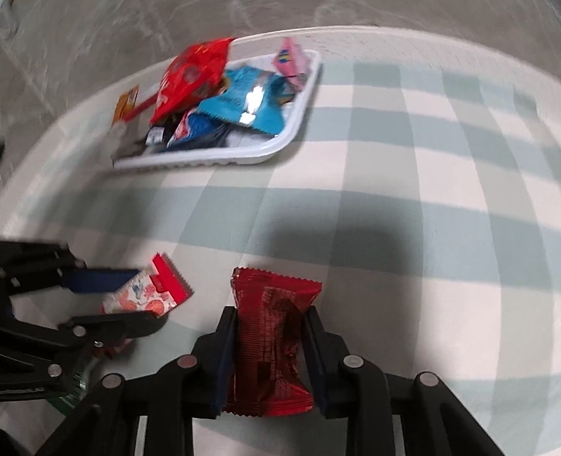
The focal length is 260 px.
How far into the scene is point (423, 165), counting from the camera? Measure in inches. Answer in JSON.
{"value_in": 6.5}

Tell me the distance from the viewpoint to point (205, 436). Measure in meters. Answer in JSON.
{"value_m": 0.100}

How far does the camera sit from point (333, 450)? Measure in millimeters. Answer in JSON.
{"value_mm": 87}

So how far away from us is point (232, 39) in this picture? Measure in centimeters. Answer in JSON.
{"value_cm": 22.2}

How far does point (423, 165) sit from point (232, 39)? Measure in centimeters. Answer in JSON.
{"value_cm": 23.1}

